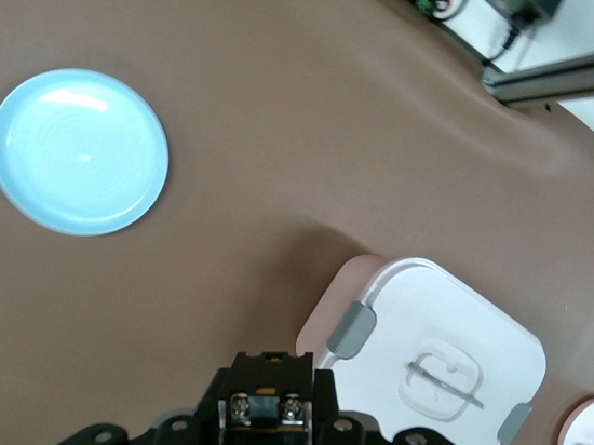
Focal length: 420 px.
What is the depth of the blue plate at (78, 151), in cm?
47.9
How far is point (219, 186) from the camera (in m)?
0.552
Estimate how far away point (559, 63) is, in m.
0.530
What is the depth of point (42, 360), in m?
0.529
